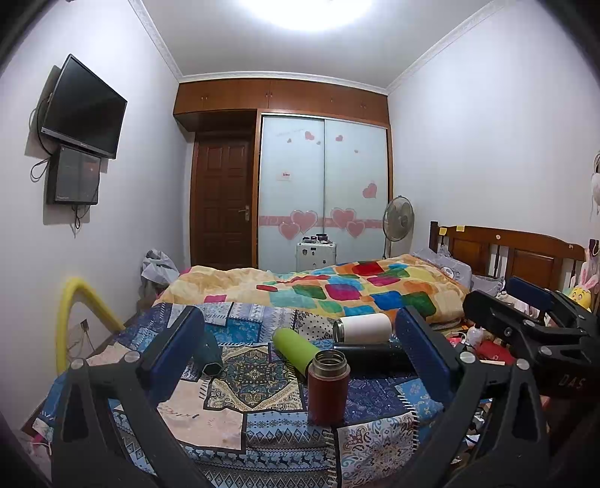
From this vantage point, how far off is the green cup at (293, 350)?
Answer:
That's 44.7cm.
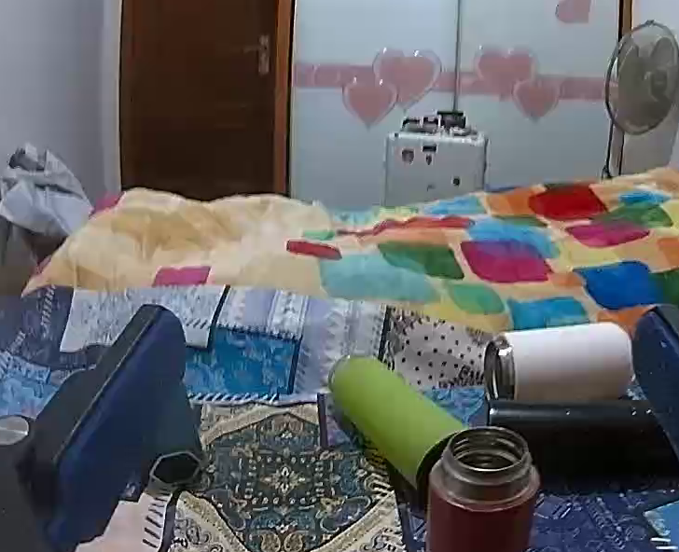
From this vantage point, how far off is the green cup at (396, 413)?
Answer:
That's 46.3cm.
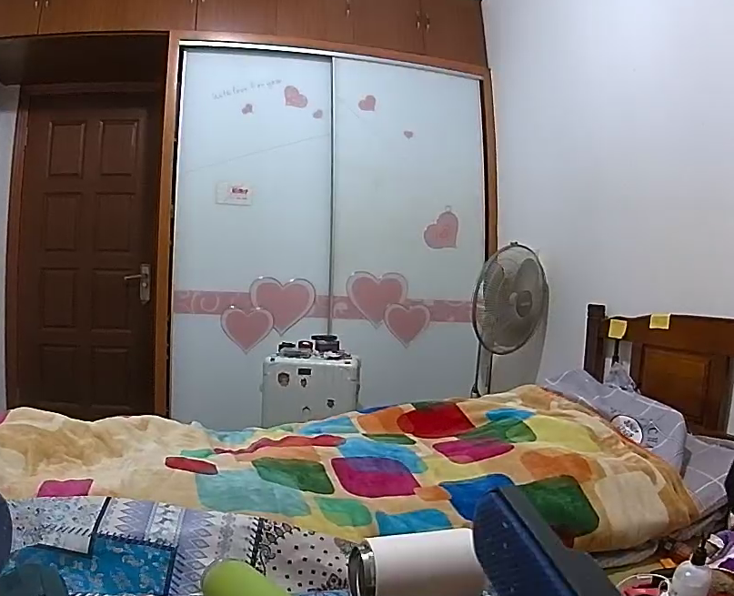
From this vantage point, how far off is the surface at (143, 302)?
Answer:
That's 279.6cm.
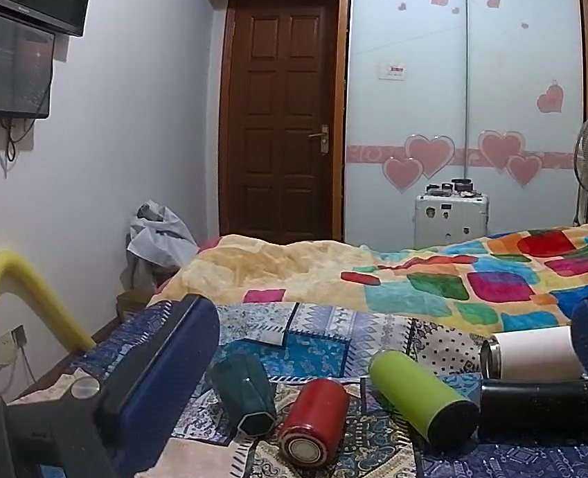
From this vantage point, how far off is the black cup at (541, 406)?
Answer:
That's 38.3cm.
